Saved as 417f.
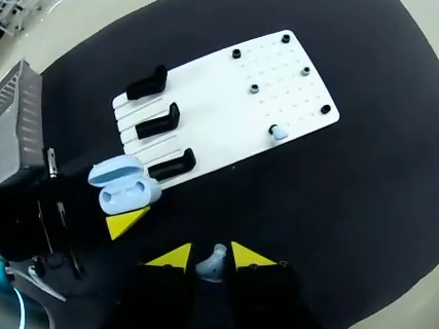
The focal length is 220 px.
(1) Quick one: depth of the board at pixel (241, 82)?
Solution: approximately 27.9 cm
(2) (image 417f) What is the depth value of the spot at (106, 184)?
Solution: approximately 15.7 cm
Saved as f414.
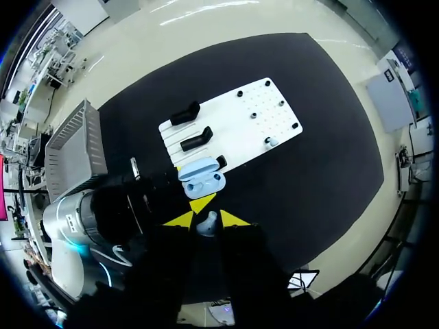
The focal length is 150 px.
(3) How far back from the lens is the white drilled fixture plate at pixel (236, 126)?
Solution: approximately 29.6 cm
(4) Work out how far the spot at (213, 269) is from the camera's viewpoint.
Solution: approximately 26.9 cm
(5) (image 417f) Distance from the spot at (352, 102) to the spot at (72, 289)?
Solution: approximately 57.4 cm
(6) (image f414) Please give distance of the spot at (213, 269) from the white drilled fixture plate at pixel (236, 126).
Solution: approximately 33.1 cm
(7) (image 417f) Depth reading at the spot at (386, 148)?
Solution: approximately 25.6 cm
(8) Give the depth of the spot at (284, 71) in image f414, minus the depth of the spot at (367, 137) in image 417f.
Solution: 4.7 cm
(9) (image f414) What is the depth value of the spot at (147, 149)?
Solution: approximately 31.3 cm
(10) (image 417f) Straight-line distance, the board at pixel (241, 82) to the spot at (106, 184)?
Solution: approximately 21.4 cm
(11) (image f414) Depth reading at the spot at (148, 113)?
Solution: approximately 32.4 cm
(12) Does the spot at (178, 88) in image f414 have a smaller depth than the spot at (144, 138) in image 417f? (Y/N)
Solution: N
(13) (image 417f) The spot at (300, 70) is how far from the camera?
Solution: approximately 27.2 cm
